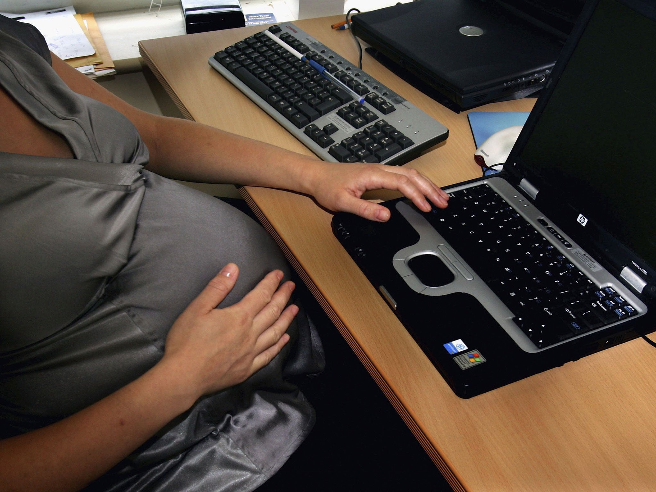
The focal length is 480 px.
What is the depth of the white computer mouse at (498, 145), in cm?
77.2
